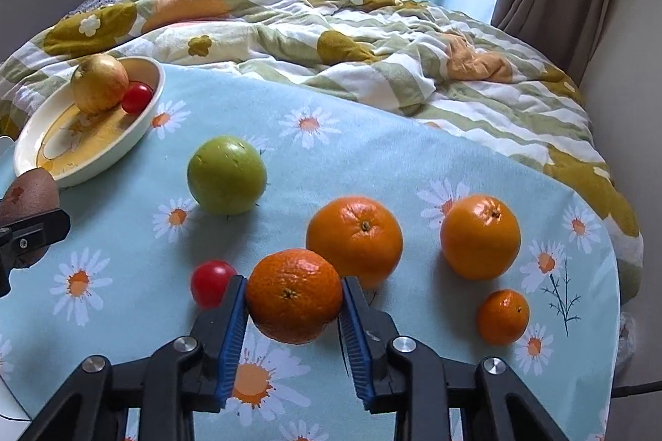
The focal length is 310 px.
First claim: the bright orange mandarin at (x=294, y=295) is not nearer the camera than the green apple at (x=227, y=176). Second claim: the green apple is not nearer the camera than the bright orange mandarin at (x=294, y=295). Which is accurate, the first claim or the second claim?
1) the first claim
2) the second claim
2
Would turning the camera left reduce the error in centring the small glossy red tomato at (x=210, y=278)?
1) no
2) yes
2
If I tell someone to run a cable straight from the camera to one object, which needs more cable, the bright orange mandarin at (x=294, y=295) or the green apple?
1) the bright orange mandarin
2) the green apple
2
